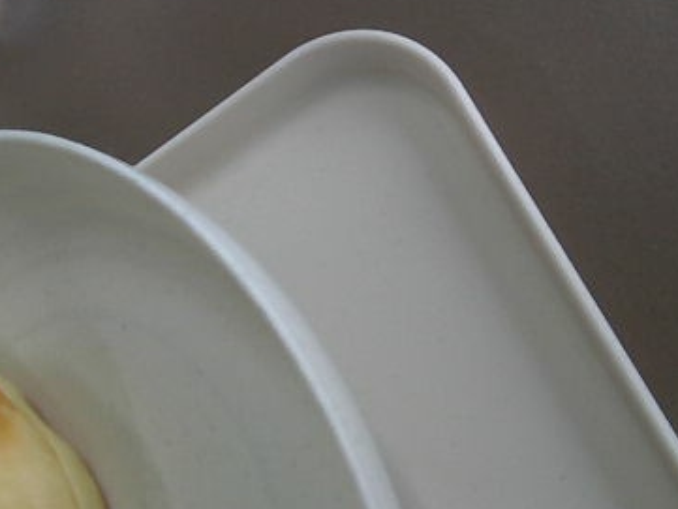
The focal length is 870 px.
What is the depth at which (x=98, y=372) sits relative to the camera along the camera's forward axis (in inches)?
7.97

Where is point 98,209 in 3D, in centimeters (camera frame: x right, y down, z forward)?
(-5.2, -1.0, 18.9)

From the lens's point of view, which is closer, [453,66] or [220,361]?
[220,361]

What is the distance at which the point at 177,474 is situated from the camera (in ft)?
0.64

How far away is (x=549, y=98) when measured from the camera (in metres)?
0.20

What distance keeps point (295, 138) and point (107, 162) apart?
58 mm

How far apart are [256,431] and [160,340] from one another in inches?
1.21

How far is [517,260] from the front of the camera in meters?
0.20

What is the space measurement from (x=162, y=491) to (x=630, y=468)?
0.10 meters

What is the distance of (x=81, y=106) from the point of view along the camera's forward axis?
25.9cm

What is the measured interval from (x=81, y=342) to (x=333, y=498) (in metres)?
0.07

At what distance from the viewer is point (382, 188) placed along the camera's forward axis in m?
0.21

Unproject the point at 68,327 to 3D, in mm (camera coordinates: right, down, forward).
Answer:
(-63, 17, 205)

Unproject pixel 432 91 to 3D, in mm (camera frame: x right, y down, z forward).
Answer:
(23, -40, 209)

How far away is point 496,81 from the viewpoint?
20.3cm

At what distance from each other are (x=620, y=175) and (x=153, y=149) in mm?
127

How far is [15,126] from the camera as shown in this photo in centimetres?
27.0

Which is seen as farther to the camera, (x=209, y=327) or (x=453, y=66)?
(x=453, y=66)

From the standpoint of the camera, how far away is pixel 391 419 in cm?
20.6

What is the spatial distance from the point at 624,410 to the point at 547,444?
0.02 m
